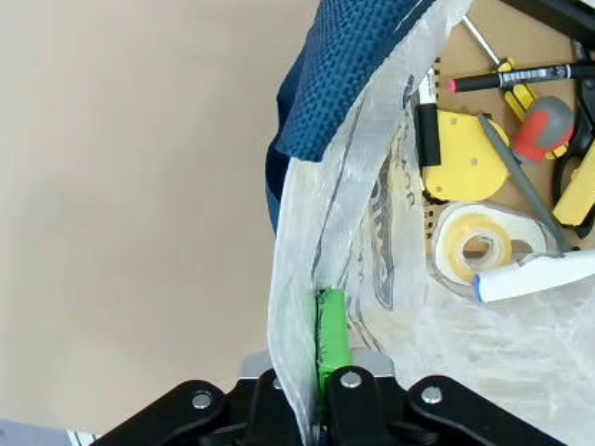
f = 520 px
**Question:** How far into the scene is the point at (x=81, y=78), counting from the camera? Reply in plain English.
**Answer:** The estimated depth of the point at (x=81, y=78) from the camera is 36.5 cm.

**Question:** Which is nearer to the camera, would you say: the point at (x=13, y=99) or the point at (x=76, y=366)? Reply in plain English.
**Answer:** In the depth comparison of the point at (x=13, y=99) and the point at (x=76, y=366), the closer one is the point at (x=13, y=99).

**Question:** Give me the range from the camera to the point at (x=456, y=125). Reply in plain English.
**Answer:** In this image, the depth of the point at (x=456, y=125) is roughly 33.0 cm.

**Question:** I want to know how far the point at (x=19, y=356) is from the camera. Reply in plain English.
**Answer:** Seen from the camera, the point at (x=19, y=356) lies at a depth of 45.2 cm.

